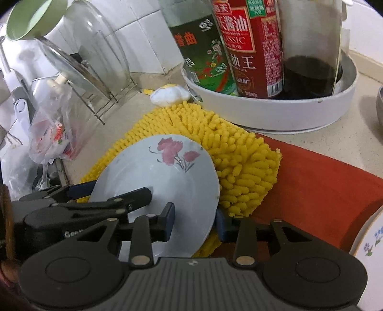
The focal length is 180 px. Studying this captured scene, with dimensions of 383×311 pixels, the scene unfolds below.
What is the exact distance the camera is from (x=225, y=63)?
0.207 m

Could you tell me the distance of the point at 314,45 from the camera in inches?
4.34

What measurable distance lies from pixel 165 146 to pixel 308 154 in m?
0.161

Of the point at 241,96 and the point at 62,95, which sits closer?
the point at 241,96

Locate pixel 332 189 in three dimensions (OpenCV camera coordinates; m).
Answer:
(0.143, 0.024, 0.141)

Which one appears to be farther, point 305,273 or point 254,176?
point 254,176

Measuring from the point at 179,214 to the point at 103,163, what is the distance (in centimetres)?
18.0

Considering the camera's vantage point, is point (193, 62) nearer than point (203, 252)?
No

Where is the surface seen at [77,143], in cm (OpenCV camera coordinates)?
(-26.1, -5.3, 34.2)

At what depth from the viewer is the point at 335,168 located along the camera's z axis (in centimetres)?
15.1

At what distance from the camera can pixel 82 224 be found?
3.87 inches

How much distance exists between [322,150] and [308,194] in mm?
64

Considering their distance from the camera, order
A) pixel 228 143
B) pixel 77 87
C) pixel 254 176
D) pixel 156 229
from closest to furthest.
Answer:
pixel 156 229
pixel 254 176
pixel 228 143
pixel 77 87

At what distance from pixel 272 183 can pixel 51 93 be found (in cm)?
42.9

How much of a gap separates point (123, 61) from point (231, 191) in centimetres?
34.1

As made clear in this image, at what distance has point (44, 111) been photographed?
0.229 m

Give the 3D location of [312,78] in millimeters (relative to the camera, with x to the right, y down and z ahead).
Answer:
(119, -88, 133)

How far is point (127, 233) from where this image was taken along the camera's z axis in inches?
3.34

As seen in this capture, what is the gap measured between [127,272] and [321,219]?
167 millimetres

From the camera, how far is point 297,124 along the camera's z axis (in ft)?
0.567

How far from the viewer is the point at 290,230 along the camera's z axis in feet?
0.246

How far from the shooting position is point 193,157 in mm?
161

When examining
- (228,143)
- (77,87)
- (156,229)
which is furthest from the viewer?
(77,87)
